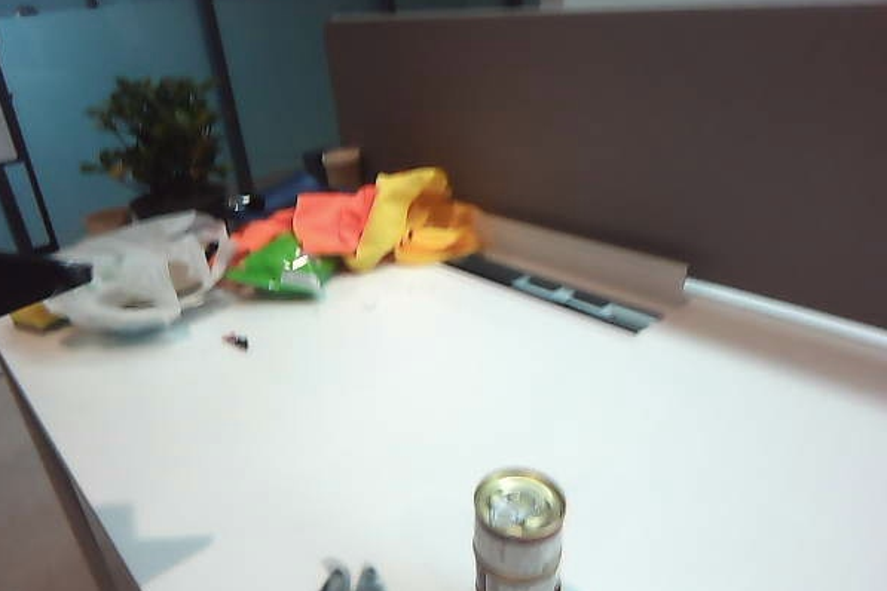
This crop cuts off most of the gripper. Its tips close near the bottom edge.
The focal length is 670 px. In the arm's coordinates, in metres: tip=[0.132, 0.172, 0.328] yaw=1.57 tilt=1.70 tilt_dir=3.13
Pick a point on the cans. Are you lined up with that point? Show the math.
Cans: at (519, 562)
Where the gripper would land if lowered straight down: below the image
Error right in the image ≈ 0.045 m
Error up in the image ≈ 0.224 m
Image right, in the arm's axes = (cos(yaw), sin(yaw)) = (cos(1.57), sin(1.57)) = (0.001, 1.000)
Image up, in the arm's axes = (-sin(yaw), cos(yaw)) = (-1.000, 0.001)
Move = error right * image right + error up * image up = 0.045 * (0.001, 1.000) + 0.224 * (-1.000, 0.001) = (-0.224, 0.045) m
Goal = tip + move = (0.132, 0.172) + (-0.224, 0.045) = (-0.092, 0.217) m
Distance to move = sqrt((-0.224)^2 + 0.045^2) = 0.228 m
Lined up (within 0.02 m)? 0.228 >= 0.02, so no
